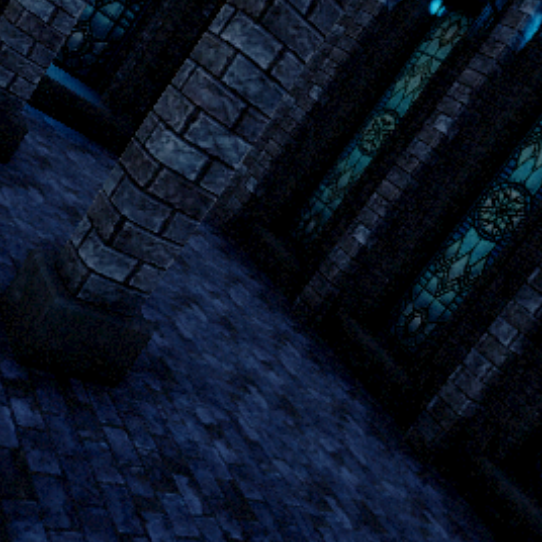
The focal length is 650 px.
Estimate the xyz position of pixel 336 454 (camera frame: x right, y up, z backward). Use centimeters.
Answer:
(65, -176, -605)

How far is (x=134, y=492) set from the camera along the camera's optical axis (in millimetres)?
3811

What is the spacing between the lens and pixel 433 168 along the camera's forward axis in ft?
30.3

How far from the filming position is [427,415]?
24.7ft

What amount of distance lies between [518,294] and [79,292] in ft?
16.4

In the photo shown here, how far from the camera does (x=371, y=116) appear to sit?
36.1 ft

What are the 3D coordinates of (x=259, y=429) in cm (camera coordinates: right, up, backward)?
(-6, -137, -553)

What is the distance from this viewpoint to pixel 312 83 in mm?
11613

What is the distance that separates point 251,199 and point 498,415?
20.6 ft

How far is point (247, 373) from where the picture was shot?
655 cm

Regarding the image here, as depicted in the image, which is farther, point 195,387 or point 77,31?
point 77,31

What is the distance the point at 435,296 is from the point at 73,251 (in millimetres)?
5510

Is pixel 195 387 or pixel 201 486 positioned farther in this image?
pixel 195 387

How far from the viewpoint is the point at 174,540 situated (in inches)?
142

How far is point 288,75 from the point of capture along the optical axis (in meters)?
4.22

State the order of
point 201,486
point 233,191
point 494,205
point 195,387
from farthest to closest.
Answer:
1. point 233,191
2. point 494,205
3. point 195,387
4. point 201,486

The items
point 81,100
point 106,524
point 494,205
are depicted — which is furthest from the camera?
point 81,100

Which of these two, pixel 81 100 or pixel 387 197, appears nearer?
pixel 387 197

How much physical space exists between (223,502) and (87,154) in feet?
25.3

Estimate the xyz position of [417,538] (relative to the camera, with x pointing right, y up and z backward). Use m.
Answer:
(1.30, -2.37, -5.42)

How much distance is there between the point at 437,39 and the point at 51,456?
30.2ft

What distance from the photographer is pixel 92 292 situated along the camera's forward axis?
14.4ft

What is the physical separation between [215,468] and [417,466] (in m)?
3.41
